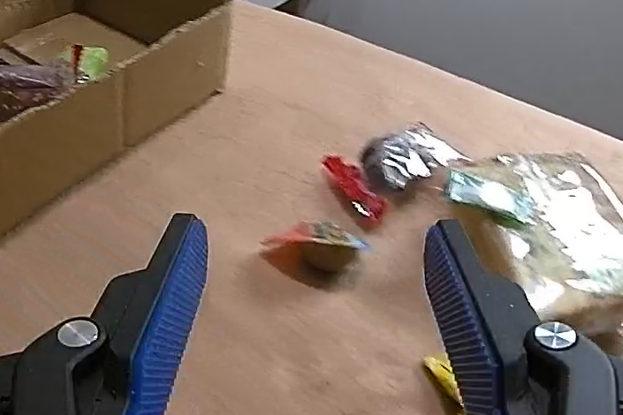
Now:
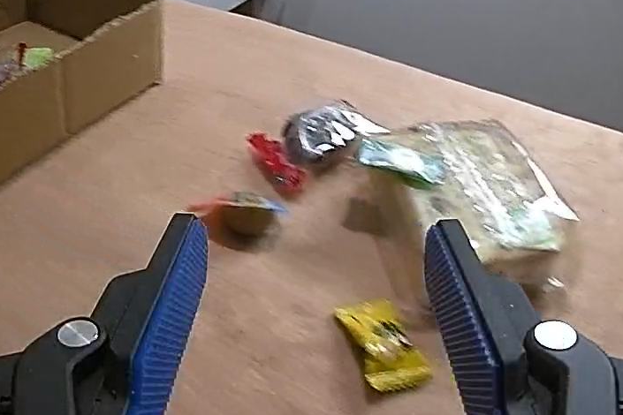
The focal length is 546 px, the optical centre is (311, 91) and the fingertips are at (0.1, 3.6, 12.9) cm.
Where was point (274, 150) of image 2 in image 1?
[352, 176]
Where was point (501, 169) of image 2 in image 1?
[589, 210]
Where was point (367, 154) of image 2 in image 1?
[457, 190]
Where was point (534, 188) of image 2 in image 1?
[621, 231]
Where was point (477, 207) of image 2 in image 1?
[567, 251]
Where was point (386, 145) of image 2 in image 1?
[475, 179]
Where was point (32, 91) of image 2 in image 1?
[91, 103]
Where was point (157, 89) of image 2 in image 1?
[220, 99]
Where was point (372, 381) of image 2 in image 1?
out of view
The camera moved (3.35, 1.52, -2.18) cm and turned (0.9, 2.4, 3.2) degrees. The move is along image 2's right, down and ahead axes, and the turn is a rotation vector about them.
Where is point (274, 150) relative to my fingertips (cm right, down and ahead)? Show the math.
In image 1: (352, 176)
Lens distortion: small
Without the rotation = (352, 176) rotated by (-0.9, -2.4, -3.2) degrees = (334, 183)
Parallax in x = 334 - 274 = 60 px
Pixels from centre = 334 - 311 = 23 px
Depth = (focal length * move right - pixels from centre * move ahead) / parallax = (546 * 3.35 - 23 * (-2.18)) / 60 = (1829.1 - (-50.14)) / 60 = 1879.24 / 60 = 31.3 cm
Right of the camera = (x - centre x) * depth / focal length = (274 - 311) * 31.3 / 546 = -2.1 cm
Down from the camera = (y - centre y) * depth / focal length = (150 - 91) * 31.3 / 546 = 3.4 cm
From the fingertips = (right, down, depth) - fingertips = (-2.1, 3.4, 31.3) - (0.1, 3.6, 12.9) = (-2.2, -0.2, 18.4) cm
Between the fingers? no
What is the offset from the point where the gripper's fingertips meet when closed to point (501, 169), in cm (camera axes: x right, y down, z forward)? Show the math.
In image 1: (589, 210)
Lens distortion: too large to triangulate
Estimated depth ≈ 27.1 cm
Right of the camera ≈ 9.9 cm
Down from the camera ≈ 4.1 cm
From the fingertips = (right, down, depth) - fingertips = (9.9, 4.1, 27.1) - (0.1, 3.6, 12.9) = (9.8, 0.5, 14.2) cm
Between the fingers? no
